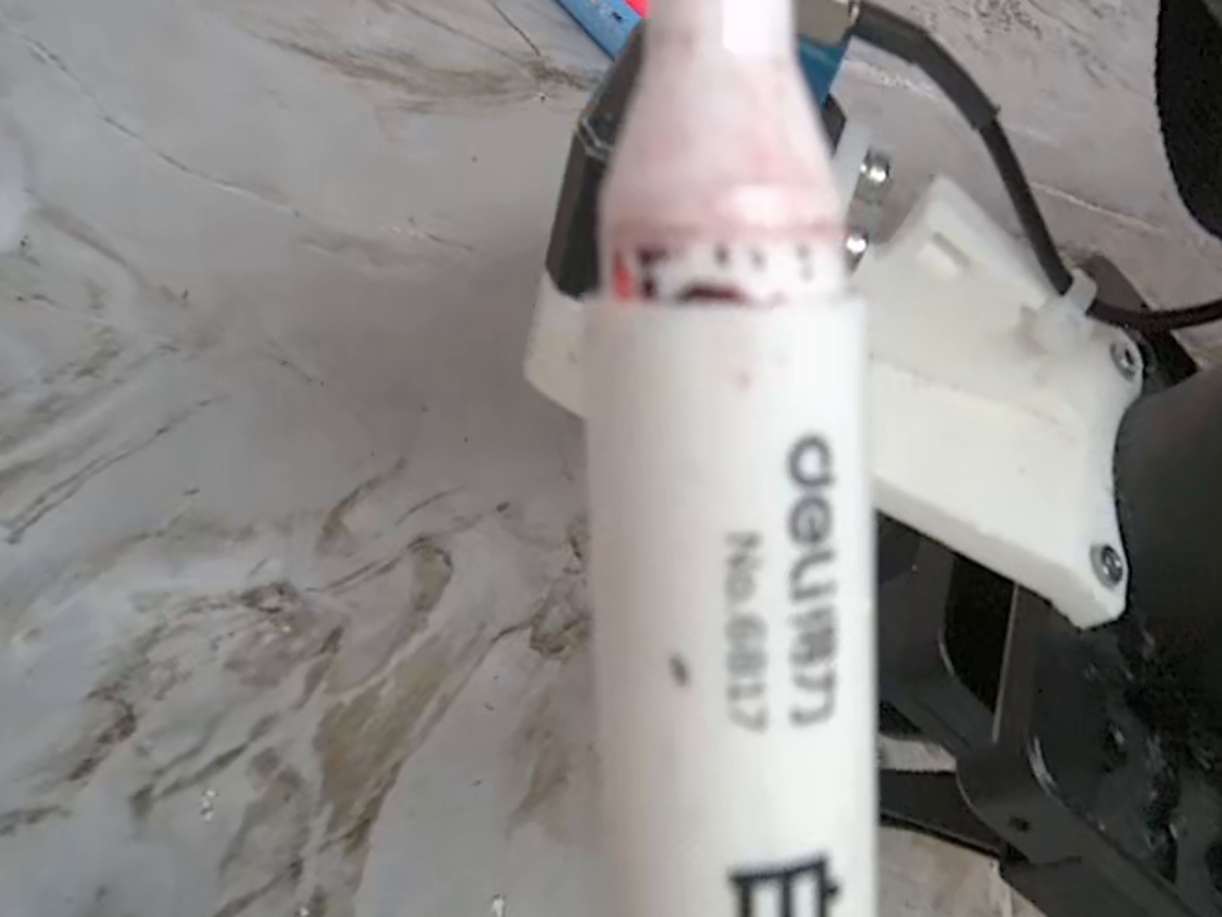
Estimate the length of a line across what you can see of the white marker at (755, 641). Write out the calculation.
True size ≈ 1.4 cm
Endpoints: (595, 647), (872, 638)
Size in pixels = √((872 − 595)² + (647 − 638)²) = 277 px
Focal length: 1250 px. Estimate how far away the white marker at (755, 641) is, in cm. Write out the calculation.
Depth = focal length × true size / size in pixels = 1250 × 1.4 / 277 = 6.3 cm
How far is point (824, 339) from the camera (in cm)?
6.2
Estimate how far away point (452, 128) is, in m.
0.383
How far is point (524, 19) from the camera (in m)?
0.431
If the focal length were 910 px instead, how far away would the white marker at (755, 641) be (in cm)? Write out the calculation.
Depth = focal length × true size / size in pixels = 910 × 1.4 / 277 = 4.6 cm
